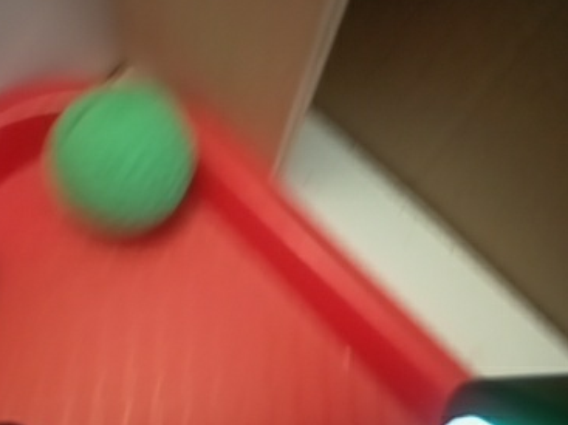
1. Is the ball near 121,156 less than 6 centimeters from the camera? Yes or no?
no
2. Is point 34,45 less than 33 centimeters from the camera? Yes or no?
yes
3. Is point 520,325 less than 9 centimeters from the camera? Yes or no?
no
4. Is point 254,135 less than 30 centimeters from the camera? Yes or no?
yes
